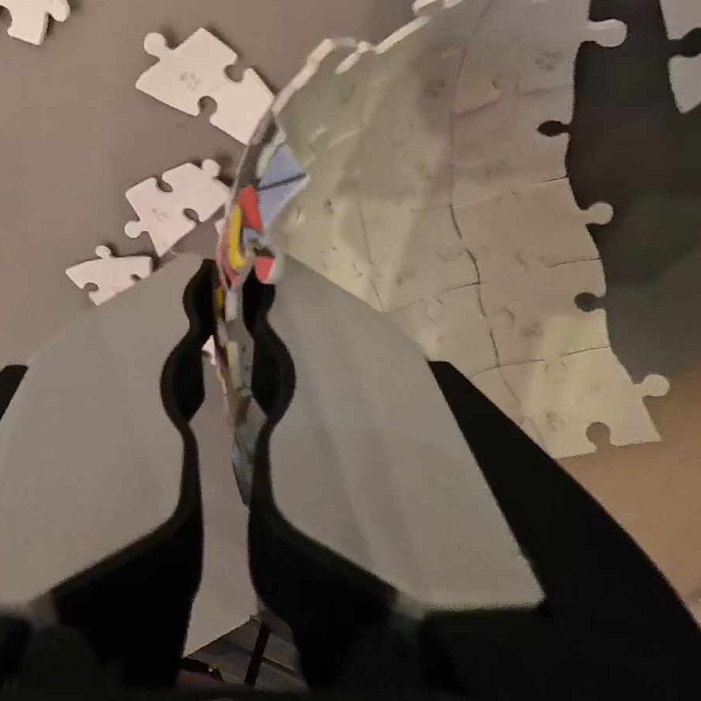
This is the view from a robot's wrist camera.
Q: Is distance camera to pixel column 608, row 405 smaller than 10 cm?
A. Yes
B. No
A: B.
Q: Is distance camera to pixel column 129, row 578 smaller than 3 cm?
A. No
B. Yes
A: A.
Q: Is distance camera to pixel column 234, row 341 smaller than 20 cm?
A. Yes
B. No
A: A.
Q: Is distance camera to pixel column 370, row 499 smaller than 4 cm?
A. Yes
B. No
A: B.
